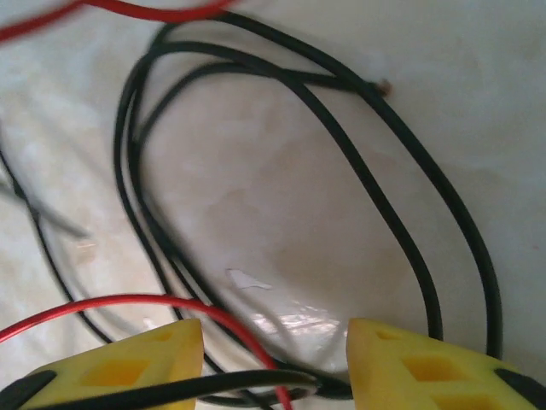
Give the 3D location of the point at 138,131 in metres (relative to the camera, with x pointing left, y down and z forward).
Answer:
(0.050, -0.029, 0.123)

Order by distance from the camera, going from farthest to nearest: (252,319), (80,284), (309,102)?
(80,284), (252,319), (309,102)

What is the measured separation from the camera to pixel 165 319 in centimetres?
13.5

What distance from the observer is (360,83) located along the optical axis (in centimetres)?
8.7

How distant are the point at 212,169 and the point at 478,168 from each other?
7.7 centimetres

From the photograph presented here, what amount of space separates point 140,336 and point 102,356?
0.010 m

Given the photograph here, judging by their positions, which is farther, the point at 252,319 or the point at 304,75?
the point at 252,319

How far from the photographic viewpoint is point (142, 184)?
0.418 ft

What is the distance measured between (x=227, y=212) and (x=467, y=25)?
8.3 cm

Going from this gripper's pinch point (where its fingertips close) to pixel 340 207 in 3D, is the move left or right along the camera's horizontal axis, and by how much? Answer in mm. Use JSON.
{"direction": "right", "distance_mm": 19}

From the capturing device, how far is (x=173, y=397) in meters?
0.059

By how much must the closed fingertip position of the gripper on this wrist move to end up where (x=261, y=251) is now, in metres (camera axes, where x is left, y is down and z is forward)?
(0.004, -0.021, 0.017)

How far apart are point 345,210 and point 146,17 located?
0.307 ft

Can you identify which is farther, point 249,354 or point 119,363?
point 249,354

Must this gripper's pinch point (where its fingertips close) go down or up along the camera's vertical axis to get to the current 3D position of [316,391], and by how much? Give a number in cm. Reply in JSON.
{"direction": "down", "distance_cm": 2.4}

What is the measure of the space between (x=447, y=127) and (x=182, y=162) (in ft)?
0.271

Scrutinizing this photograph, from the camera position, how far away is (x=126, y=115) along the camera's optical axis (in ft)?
0.408

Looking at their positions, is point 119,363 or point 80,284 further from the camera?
point 80,284

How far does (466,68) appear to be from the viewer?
3.08 inches

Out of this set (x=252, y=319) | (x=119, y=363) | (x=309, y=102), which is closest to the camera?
(x=119, y=363)

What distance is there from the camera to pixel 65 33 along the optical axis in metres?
0.131

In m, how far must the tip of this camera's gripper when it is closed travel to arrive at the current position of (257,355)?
0.026

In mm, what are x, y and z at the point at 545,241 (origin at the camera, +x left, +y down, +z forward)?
(-63, 8, 77)

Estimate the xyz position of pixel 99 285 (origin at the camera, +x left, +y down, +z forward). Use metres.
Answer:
(0.078, 0.034, 0.149)

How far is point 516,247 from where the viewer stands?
0.080 metres

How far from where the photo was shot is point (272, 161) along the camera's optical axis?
4.06 inches

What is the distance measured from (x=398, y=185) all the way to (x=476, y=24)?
0.041m
